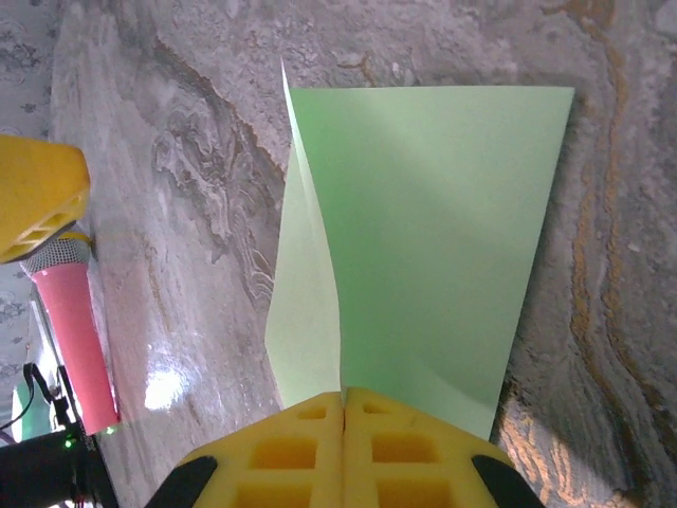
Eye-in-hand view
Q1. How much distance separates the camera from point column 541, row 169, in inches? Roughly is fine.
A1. 4 in

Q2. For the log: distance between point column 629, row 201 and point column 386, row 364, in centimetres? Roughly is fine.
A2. 7 cm

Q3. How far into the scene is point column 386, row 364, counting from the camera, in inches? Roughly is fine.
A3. 5 in

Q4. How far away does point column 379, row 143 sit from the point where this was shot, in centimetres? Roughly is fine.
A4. 12 cm

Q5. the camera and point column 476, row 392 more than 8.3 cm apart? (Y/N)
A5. Y

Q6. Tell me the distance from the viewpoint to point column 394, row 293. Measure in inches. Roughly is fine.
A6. 5 in

